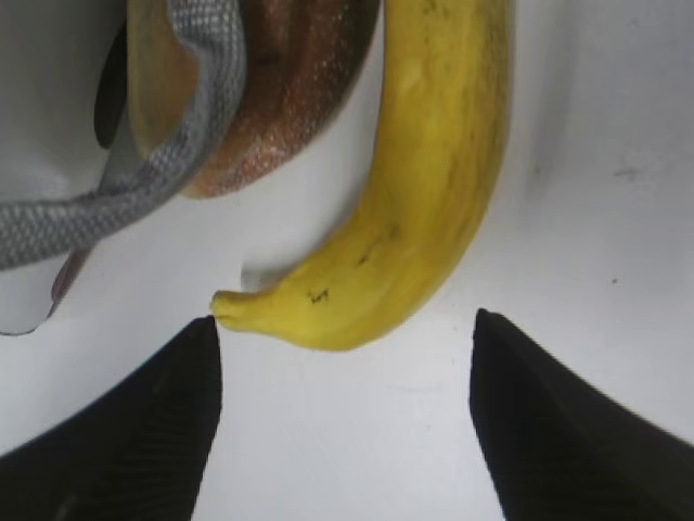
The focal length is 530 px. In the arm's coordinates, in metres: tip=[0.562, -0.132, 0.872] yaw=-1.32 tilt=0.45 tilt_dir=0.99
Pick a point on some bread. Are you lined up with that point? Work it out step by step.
Bread: pixel (307, 43)
Going straight down, the gripper lands at: (393, 302)
Error right in the picture: about -0.020 m
Error up in the picture: about 0.077 m
Picture right, in the arm's axes = (cos(yaw), sin(yaw)) = (cos(-1.32), sin(-1.32)) = (0.248, -0.969)
Picture up, in the arm's axes = (-sin(yaw), cos(yaw)) = (0.969, 0.248)
Move = error right * picture right + error up * picture up = -0.020 * (0.248, -0.969) + 0.077 * (0.969, 0.248) = (0.070, 0.038) m
Goal = tip + move = (0.562, -0.132) + (0.070, 0.038) = (0.632, -0.094) m
Distance to move = sqrt(0.070^2 + 0.038^2) = 0.080 m
Lined up (within 0.02 m)? 0.080 >= 0.02, so no
